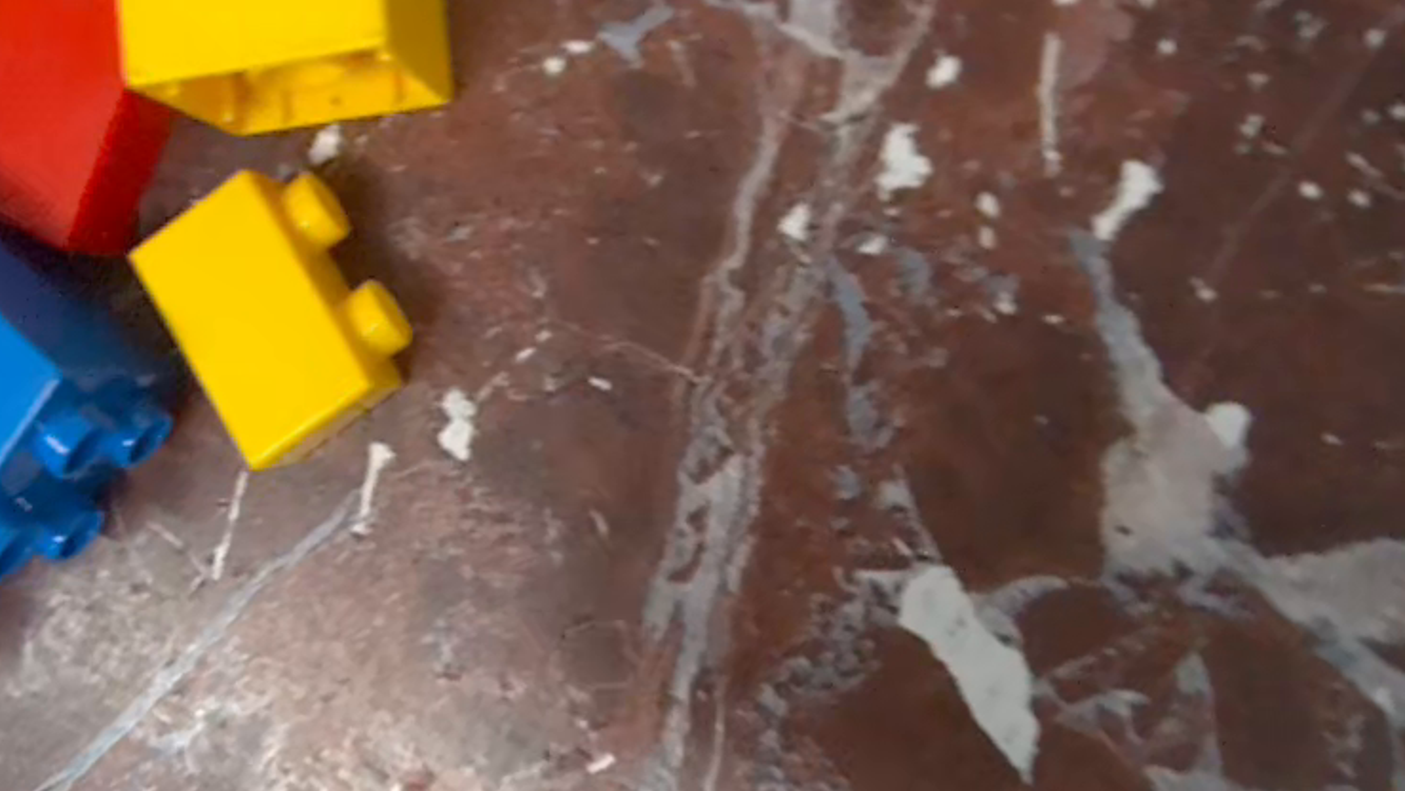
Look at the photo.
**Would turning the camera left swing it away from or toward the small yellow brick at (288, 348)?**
toward

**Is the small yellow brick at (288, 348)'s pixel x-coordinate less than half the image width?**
yes

